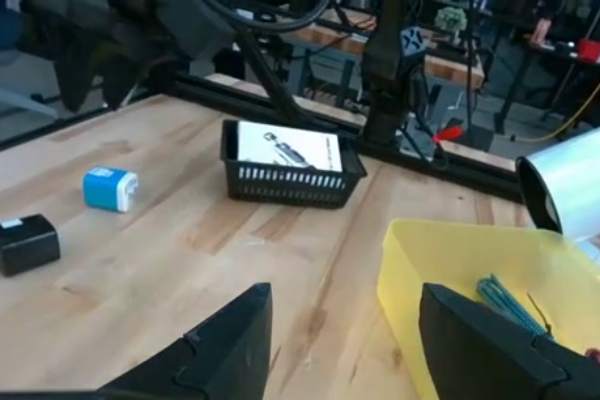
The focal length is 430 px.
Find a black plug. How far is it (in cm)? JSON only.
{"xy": [21, 247], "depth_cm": 30.4}
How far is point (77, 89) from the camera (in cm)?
32.5
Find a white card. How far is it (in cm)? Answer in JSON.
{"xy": [271, 144], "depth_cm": 47.2}
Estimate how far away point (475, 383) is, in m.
0.077
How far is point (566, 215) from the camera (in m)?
0.415
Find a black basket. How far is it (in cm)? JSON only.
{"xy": [259, 182], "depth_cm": 44.3}
